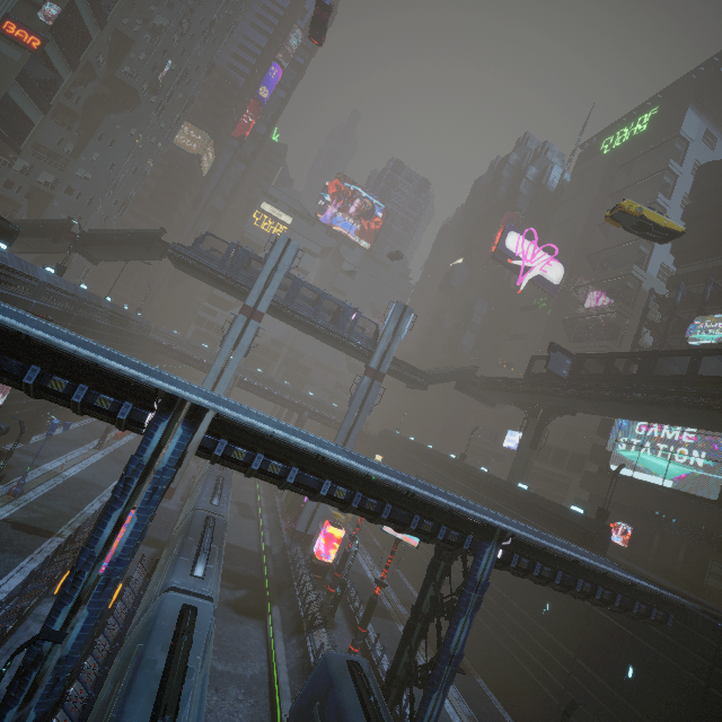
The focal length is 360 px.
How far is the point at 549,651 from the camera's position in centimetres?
2364

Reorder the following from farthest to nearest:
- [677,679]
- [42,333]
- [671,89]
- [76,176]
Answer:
[671,89] → [76,176] → [677,679] → [42,333]

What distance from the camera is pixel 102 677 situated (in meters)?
13.6

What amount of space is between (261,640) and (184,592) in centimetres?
1143

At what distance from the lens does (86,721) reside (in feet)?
42.9

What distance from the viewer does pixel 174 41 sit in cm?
5291

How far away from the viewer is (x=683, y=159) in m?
54.1

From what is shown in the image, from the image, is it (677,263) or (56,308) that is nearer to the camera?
(56,308)

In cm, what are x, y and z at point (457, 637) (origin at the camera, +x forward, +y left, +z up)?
(1491, -398, -1144)

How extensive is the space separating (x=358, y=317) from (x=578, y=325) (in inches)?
1459

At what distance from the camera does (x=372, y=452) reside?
6222 cm

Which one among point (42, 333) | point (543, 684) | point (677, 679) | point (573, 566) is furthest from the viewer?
point (543, 684)

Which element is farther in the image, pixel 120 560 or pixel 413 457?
pixel 413 457

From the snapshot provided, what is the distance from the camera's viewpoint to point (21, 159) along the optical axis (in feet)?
159

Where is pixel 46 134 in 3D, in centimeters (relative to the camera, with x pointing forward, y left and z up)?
(5038, 4384, 3156)

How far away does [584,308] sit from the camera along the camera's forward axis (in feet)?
180

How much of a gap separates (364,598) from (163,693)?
2527cm

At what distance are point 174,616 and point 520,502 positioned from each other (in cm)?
2791

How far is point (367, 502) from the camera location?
1388 cm

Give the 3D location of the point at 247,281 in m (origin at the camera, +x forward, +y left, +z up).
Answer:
(36.22, 11.37, 7.98)

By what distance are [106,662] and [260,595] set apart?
42.6 feet

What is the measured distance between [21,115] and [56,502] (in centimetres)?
3960

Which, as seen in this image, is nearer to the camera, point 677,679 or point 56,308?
point 677,679
